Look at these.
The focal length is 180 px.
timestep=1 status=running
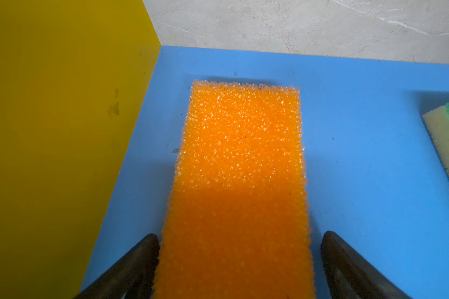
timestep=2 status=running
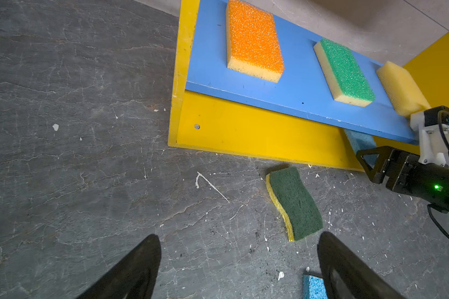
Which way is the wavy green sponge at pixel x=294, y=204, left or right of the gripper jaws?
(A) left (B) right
B
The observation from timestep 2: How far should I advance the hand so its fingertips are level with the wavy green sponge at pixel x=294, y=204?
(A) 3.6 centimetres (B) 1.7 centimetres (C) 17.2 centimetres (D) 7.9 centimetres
C
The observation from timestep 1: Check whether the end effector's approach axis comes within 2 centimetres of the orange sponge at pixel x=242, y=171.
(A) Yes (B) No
B
